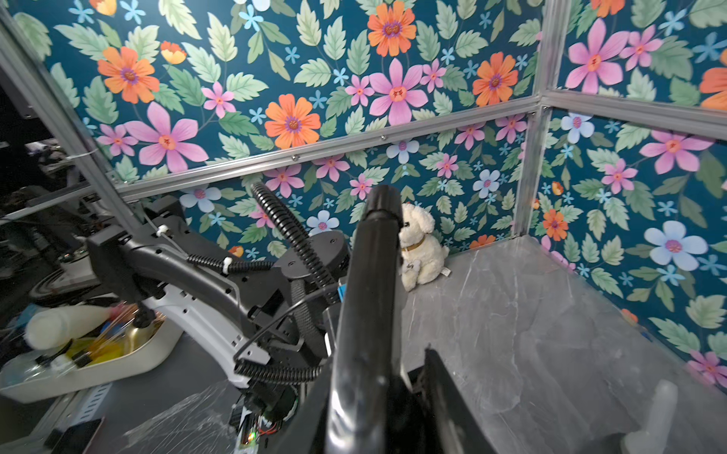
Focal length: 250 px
Prompt: Between the plush dog at (420, 248) and the spot at (196, 48), what's closest to the camera?
Response: The spot at (196, 48)

Prompt: Give me the range from the camera to the spot at (600, 64).
Response: 523 mm

Prompt: please estimate depth for the spot at (423, 200)
Response: 737 mm

Prompt: Please tell me the depth of the spot at (112, 193) as seen from the camera.
Response: 524 mm

Prompt: More than 230 mm between the camera and the spot at (209, 38)? (yes/no)
Response: Yes

Prompt: How far away from the viewer does the spot at (111, 155) sit?
Response: 521 mm

